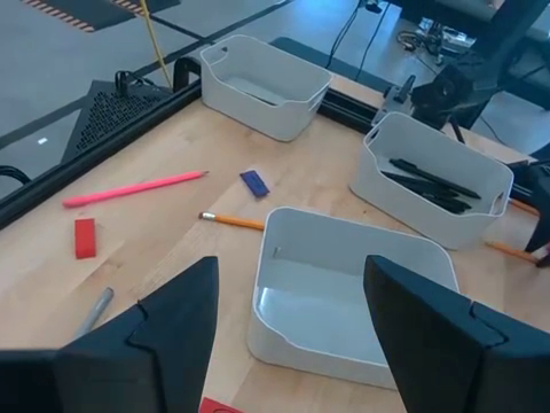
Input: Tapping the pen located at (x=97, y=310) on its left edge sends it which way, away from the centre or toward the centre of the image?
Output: toward the centre
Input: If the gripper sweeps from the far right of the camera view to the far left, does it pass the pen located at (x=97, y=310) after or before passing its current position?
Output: after
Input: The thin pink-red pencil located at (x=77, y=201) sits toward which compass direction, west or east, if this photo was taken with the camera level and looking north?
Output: west
